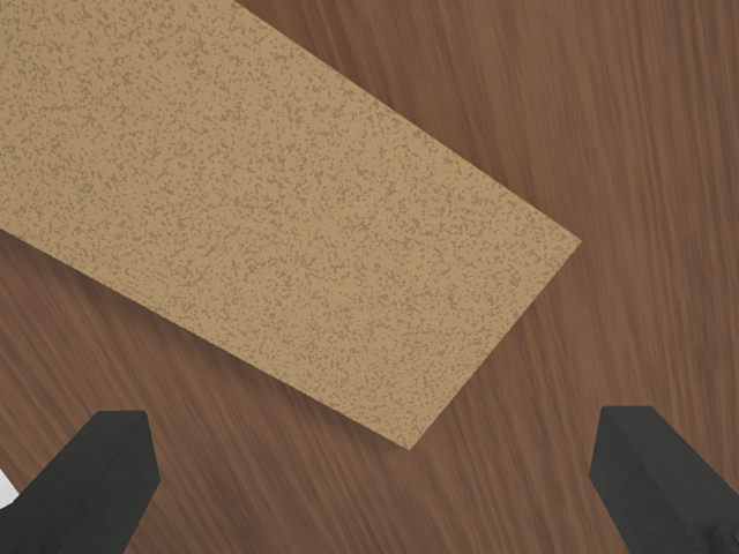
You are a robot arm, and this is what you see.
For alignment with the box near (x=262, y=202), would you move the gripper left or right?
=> left
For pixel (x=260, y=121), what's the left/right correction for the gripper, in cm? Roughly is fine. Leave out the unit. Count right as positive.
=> -3
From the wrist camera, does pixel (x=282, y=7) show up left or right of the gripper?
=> left
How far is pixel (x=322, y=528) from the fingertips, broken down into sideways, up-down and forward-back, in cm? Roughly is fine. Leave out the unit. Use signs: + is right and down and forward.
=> -2, 14, 11
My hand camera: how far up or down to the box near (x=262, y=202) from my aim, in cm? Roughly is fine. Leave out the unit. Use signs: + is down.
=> -3
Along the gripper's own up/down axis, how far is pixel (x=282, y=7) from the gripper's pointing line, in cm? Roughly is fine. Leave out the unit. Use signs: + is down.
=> -9
